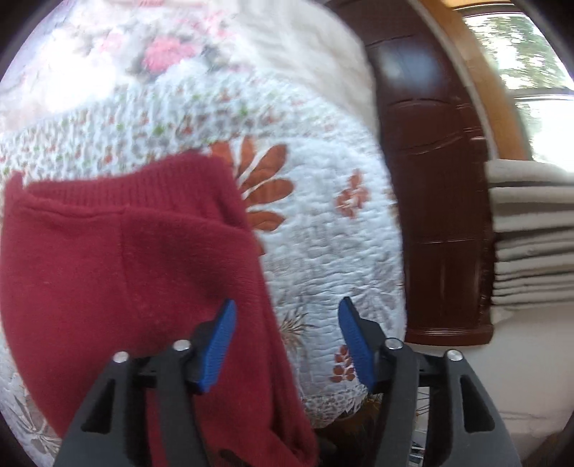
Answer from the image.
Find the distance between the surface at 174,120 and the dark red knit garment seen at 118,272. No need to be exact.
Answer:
18 centimetres
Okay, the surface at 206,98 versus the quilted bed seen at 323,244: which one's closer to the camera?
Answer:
the surface at 206,98
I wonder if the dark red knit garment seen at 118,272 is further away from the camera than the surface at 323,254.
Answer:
nope
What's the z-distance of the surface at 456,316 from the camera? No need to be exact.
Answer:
69 centimetres
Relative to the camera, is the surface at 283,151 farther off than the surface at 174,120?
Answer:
yep
